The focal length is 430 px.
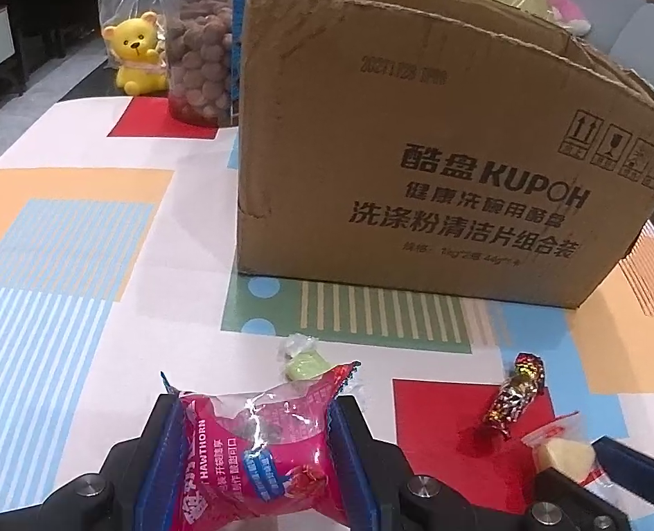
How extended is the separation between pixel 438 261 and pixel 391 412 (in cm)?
8.2

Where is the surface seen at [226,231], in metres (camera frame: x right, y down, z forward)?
(-0.060, -0.021, 0.252)

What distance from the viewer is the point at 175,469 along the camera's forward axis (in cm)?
8.7

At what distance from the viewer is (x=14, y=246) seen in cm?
21.5

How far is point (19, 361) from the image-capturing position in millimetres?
164

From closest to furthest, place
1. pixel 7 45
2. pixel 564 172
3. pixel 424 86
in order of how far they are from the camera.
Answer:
pixel 424 86, pixel 564 172, pixel 7 45

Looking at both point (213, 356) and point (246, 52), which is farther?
point (213, 356)

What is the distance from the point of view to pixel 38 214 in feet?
0.783

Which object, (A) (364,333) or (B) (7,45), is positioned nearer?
(A) (364,333)

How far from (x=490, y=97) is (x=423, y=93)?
0.028 metres

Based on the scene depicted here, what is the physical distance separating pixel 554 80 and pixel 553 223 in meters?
0.080

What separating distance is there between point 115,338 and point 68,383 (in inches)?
1.31

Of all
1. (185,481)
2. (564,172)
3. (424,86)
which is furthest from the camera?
(564,172)

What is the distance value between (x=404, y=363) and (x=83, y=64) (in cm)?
194.0

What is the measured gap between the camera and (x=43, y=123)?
326mm

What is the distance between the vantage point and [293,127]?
0.161 meters

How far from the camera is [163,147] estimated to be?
1.023 feet

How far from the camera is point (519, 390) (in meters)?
0.184

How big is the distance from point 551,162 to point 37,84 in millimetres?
1847

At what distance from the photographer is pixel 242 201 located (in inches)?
7.48

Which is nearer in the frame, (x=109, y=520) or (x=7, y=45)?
(x=109, y=520)

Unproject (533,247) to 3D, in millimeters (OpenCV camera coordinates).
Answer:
(113, -11, 213)

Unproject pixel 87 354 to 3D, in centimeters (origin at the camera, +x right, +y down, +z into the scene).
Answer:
(-11.3, 4.2, 17.7)
